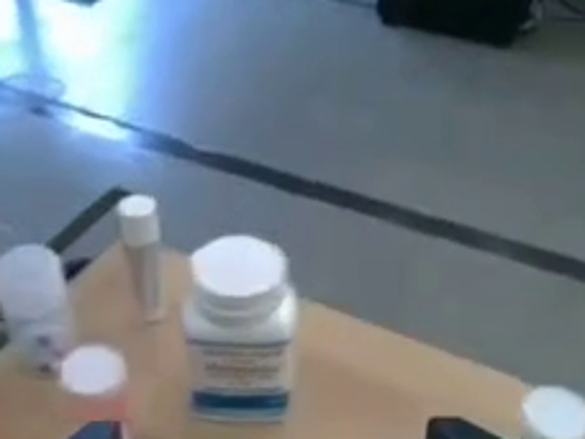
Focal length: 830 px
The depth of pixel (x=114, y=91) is 256.1 cm.
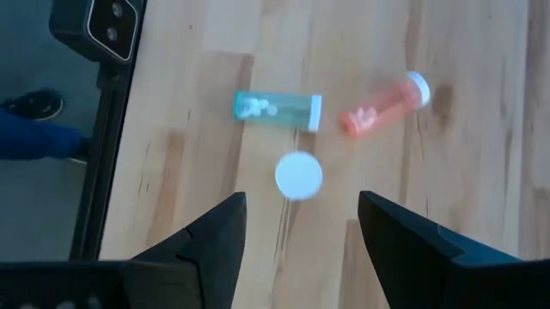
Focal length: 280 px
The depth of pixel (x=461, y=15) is 22.8 cm.
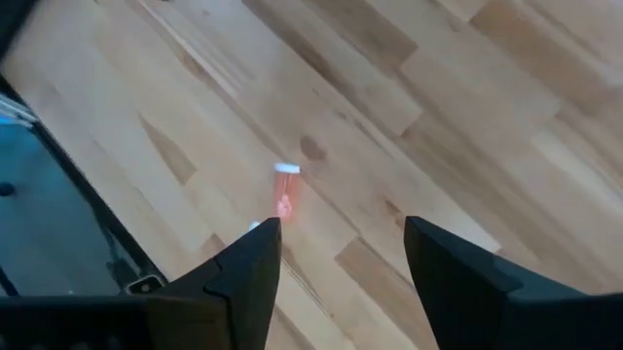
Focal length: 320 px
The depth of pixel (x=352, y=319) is 34.0 cm.
